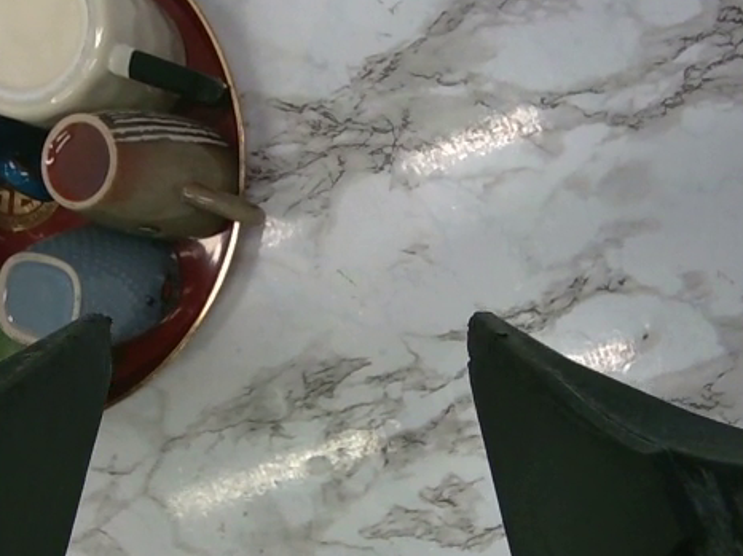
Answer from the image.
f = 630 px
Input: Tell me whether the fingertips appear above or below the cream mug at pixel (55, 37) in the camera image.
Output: The fingertips appear below the cream mug at pixel (55, 37) in the camera image.
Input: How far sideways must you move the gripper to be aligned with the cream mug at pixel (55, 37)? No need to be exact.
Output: Laterally, the cream mug at pixel (55, 37) lies away from the gripper tips by 0.11 meters left.
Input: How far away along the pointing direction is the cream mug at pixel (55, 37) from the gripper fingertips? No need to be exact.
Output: The approach depth from the fingertips to the cream mug at pixel (55, 37) is about 0.17 meters.
